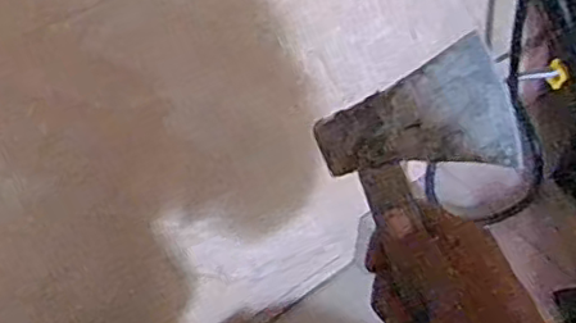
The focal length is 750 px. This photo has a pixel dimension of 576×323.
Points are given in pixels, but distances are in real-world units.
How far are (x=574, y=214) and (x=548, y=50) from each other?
23.3 centimetres

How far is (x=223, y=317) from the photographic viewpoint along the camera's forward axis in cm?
97.4

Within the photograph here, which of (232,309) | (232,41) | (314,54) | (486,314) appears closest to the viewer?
(486,314)

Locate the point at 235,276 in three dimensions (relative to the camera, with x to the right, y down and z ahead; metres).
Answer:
(-0.066, 0.145, 0.947)

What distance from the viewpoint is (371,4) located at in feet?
2.512

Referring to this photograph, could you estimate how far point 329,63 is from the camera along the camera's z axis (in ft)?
2.539

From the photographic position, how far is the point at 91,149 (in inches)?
24.66

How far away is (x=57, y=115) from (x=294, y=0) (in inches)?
9.24

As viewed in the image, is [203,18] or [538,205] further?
[538,205]

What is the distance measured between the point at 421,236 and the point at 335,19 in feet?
1.138

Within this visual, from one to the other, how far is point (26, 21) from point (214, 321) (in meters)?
0.553

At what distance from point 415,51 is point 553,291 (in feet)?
1.335

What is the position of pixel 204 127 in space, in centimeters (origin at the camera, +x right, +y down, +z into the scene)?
(-7.7, -3.1, 70.7)

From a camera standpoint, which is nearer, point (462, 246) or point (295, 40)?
point (462, 246)

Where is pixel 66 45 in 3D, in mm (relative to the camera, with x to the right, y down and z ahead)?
(-155, -81, 541)

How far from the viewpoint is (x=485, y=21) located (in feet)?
3.133

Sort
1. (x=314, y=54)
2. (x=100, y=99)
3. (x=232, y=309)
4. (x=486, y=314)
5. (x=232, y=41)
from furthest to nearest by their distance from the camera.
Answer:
(x=232, y=309) → (x=314, y=54) → (x=232, y=41) → (x=100, y=99) → (x=486, y=314)

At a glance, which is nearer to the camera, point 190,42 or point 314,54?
point 190,42

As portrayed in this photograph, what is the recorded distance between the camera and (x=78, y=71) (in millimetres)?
566

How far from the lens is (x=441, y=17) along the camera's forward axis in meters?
0.875

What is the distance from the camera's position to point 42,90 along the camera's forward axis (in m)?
0.554

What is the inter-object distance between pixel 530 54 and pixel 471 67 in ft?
2.242

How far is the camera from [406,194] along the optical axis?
0.443 metres
